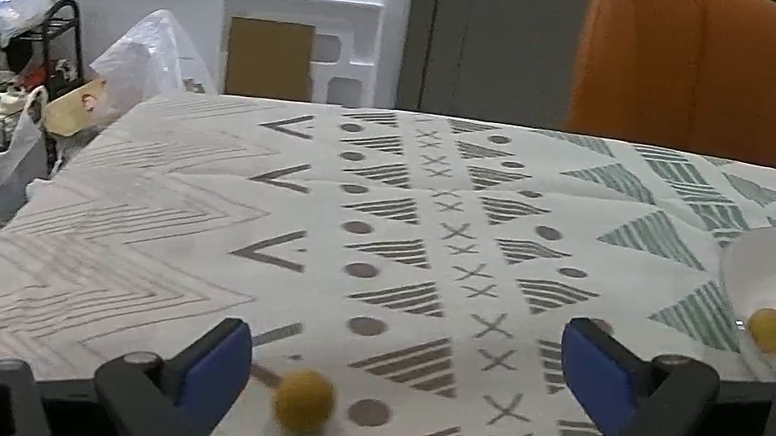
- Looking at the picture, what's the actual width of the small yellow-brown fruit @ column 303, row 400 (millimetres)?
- Somewhere near 24 mm.
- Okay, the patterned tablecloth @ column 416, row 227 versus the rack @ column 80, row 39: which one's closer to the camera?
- The patterned tablecloth is closer to the camera.
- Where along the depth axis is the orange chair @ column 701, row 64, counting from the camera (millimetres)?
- It's about 798 mm away.
